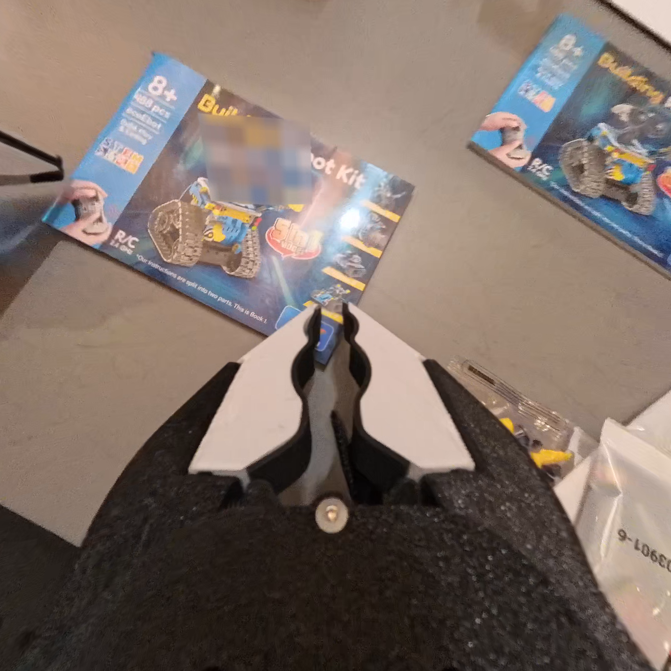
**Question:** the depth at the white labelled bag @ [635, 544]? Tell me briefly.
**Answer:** 13.1 centimetres from the camera.

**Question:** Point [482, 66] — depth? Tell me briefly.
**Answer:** About 19.7 centimetres from the camera.

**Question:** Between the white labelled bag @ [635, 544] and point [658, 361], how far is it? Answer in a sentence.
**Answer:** It's about 11.3 centimetres.

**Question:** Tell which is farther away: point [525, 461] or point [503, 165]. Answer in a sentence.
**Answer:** Point [503, 165] is the more distant one.

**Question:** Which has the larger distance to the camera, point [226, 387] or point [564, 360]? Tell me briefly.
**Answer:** Farther: point [564, 360]

